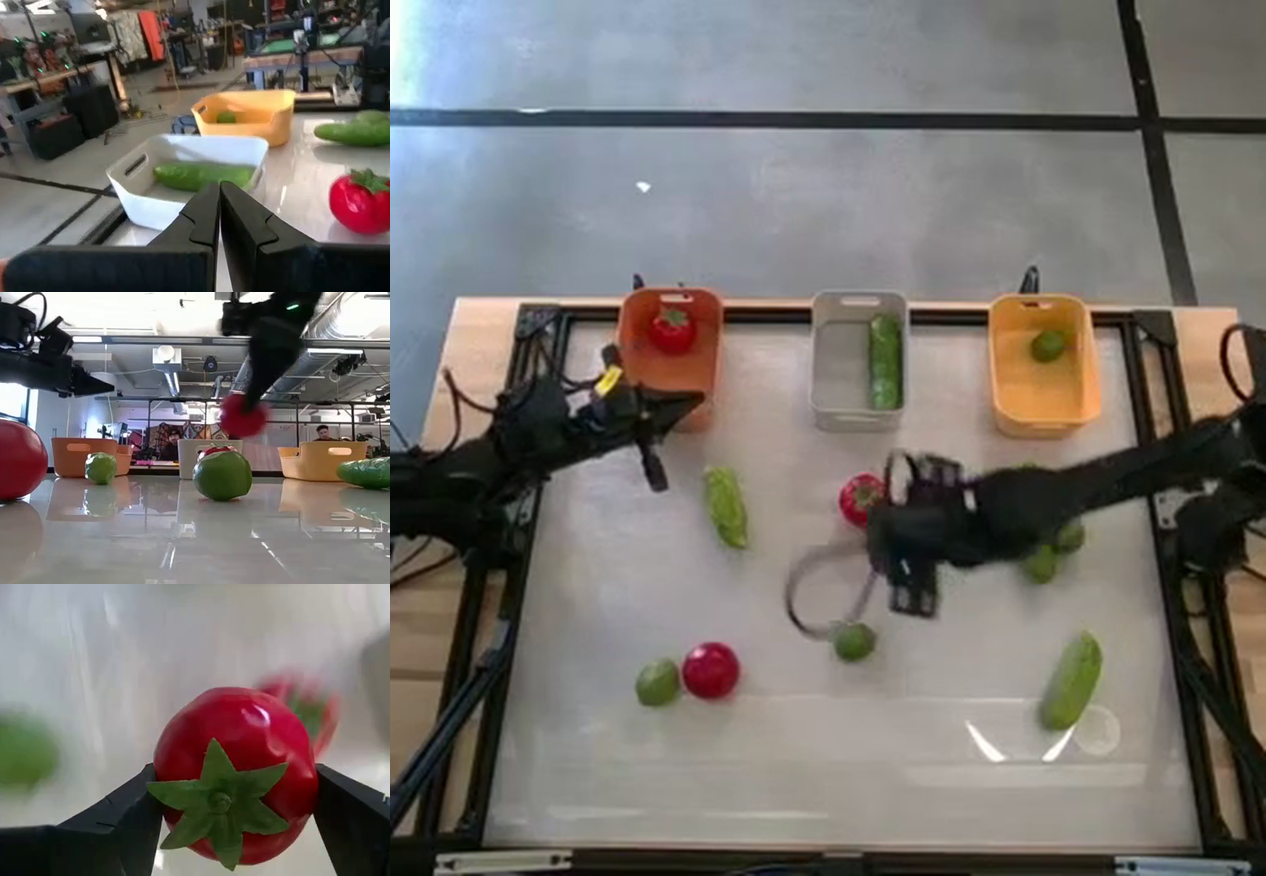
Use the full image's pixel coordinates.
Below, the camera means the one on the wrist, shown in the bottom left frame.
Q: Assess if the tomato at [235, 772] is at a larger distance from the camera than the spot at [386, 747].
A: nope
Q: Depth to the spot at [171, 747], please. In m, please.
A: Its depth is about 0.092m.
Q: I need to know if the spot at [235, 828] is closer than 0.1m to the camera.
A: yep
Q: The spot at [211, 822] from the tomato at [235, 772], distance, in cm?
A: Somewhere around 1.8cm.
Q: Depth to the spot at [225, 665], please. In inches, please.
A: About 9.0in.
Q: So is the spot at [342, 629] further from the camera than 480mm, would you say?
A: nope
